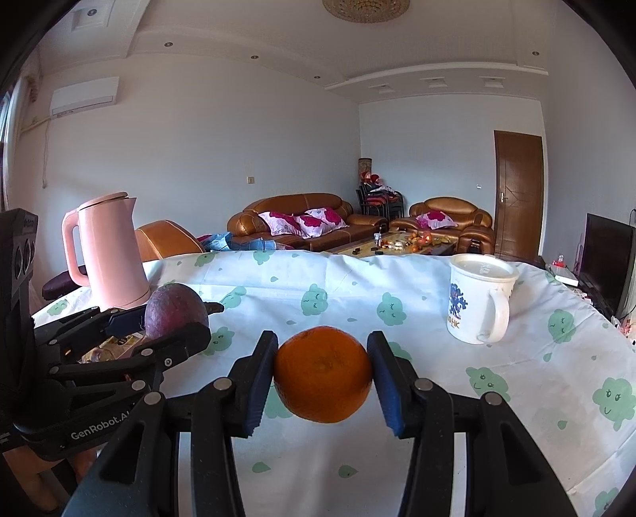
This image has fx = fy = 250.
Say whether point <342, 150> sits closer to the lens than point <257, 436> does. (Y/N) N.
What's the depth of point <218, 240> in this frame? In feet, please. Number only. 4.7
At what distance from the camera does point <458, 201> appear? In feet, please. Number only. 10.5
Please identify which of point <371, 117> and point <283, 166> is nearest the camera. point <283, 166>
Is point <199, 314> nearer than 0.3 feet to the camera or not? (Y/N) N.
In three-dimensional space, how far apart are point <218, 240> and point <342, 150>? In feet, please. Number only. 11.2
